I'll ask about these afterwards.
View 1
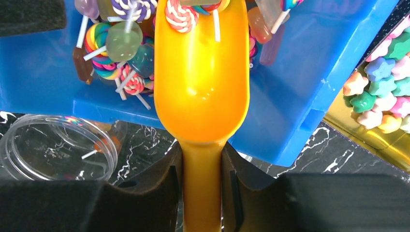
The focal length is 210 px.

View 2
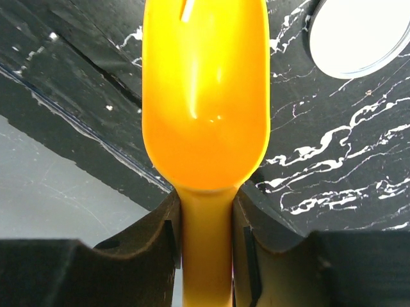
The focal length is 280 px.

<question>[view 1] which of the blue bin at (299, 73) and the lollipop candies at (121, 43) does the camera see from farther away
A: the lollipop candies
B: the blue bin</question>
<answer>A</answer>
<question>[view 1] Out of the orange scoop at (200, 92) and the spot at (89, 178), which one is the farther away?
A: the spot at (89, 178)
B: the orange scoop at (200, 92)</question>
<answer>A</answer>
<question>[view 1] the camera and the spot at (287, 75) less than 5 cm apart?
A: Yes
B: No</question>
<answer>B</answer>
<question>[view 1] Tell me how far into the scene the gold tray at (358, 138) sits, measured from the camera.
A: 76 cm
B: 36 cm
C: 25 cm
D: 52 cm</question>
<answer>C</answer>
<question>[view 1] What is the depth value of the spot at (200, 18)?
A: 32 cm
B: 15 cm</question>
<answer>B</answer>
